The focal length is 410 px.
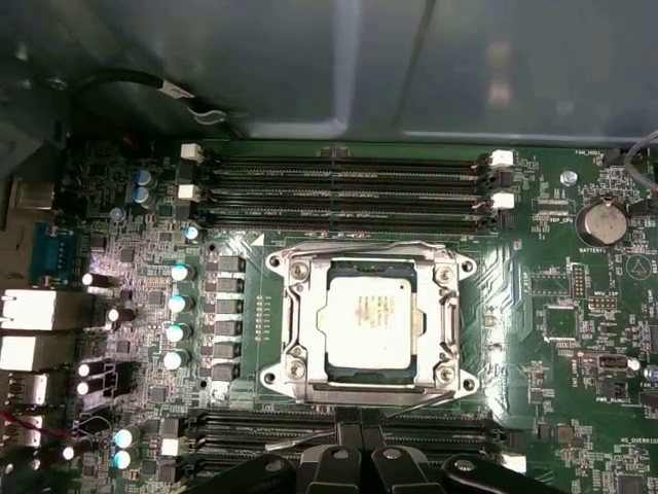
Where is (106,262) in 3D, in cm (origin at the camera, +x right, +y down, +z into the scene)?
(-11.1, 0.5, 20.3)

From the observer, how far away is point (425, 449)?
0.185 meters

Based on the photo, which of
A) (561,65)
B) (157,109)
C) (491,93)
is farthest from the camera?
(157,109)

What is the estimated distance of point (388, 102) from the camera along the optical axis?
0.567 feet

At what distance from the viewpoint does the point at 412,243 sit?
0.644ft

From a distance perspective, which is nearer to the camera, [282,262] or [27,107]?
[27,107]

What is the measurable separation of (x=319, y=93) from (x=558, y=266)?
14.1cm

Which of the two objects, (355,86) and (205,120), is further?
(205,120)

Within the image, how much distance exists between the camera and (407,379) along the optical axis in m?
0.189

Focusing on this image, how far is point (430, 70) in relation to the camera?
0.490ft

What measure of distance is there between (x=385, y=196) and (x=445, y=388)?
0.096 meters

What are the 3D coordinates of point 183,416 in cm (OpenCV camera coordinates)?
(-6.8, 7.7, 19.2)

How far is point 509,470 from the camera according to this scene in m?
0.098

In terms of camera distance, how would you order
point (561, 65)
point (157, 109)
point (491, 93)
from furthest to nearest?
point (157, 109) → point (491, 93) → point (561, 65)

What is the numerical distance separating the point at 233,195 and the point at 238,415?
106mm

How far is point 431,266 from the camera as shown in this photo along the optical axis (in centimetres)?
19.4

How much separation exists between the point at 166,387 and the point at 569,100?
0.220 meters

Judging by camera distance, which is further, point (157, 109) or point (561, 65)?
point (157, 109)

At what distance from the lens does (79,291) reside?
7.69 inches

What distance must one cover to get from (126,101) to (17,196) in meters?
0.066

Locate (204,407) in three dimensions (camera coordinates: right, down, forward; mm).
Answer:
(-59, 73, 194)

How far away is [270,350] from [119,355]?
0.244ft

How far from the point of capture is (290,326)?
0.638 feet
